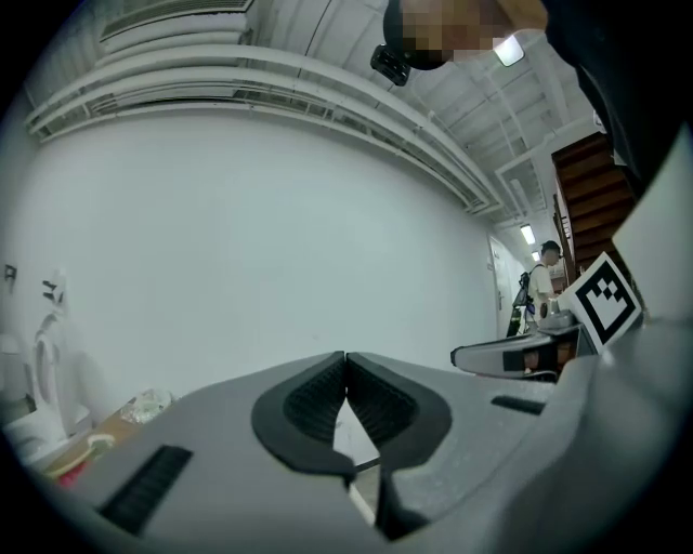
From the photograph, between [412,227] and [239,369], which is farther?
[412,227]

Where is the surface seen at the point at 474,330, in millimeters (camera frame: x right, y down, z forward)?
(1465, 624, 1507)

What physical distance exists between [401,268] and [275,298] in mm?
818

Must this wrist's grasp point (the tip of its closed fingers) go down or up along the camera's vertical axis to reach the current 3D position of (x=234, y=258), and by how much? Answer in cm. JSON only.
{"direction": "up", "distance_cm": 13.5}

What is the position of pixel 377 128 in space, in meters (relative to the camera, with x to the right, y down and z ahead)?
(0.277, -1.257, 1.099)

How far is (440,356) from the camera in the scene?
3.903 ft

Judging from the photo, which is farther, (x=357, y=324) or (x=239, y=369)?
(x=357, y=324)

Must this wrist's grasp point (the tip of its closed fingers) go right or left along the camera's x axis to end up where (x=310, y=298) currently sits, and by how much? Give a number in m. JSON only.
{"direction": "left", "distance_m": 0.183}

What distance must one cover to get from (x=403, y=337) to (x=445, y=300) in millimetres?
581

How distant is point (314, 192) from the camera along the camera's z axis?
0.894 m

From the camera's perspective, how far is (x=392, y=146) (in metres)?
1.246

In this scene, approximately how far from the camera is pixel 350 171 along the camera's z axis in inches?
40.36

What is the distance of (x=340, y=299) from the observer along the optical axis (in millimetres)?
881

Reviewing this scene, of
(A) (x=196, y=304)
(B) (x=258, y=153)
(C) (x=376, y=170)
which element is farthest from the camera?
(C) (x=376, y=170)

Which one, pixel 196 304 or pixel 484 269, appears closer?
pixel 196 304

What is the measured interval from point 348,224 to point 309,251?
302 millimetres

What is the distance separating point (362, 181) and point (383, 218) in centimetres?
30.6

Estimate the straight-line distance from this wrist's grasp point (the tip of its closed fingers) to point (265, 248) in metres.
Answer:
0.770

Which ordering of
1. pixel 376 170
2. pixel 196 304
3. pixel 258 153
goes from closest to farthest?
pixel 196 304, pixel 258 153, pixel 376 170

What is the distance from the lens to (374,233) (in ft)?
3.401

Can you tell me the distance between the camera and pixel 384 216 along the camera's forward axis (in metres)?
1.097

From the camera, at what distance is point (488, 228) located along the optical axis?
205.7cm

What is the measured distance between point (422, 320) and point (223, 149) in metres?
1.738

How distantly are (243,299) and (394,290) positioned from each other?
0.878 meters

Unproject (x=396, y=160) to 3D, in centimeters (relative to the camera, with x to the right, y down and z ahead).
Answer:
(47.4, -104.9, 127.3)

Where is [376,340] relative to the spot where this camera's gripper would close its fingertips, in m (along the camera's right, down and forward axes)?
(0.183, 0.342, 0.834)

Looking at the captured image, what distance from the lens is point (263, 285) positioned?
0.723 m
